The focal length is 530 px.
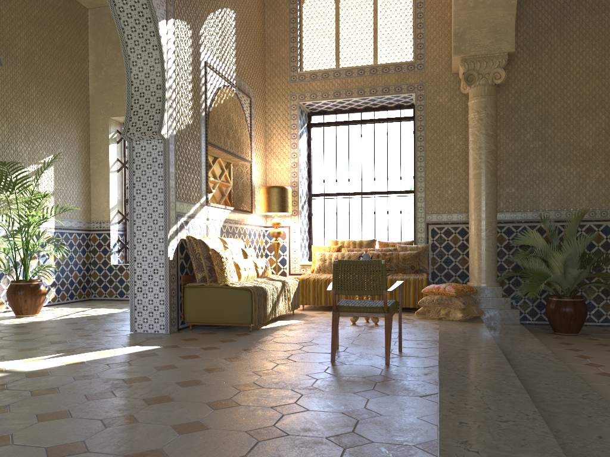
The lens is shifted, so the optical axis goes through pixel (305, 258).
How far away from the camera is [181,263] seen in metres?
8.86

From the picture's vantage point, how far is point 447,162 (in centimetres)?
1213

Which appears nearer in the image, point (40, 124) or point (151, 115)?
point (151, 115)

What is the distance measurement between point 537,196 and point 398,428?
30.7 ft

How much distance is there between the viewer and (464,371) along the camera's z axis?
18.8ft

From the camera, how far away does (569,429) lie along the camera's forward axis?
438cm

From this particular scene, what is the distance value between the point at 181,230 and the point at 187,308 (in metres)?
1.31

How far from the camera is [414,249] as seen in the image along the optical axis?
1188 centimetres

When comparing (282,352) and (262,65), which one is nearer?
(282,352)

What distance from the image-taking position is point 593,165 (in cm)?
1138

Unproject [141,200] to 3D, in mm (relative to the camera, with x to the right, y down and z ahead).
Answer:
(-2632, -930, 8491)

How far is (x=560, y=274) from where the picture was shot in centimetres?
1008

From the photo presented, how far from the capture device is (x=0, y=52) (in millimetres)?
11522

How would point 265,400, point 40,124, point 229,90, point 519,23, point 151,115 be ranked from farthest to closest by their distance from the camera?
point 40,124 → point 519,23 → point 229,90 → point 151,115 → point 265,400

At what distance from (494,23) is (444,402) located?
9.04 meters

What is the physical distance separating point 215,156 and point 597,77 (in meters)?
8.34

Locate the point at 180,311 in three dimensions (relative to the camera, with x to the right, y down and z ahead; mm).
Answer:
(-2084, 895, 8807)

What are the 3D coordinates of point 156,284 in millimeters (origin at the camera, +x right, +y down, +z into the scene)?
(-2379, 420, 8442)

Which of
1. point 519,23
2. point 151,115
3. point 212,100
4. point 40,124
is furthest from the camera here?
point 40,124

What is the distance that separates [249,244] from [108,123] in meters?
5.73

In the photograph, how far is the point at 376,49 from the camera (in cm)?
1274

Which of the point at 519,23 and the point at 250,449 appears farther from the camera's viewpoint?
the point at 519,23

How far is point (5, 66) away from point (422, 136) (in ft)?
31.1
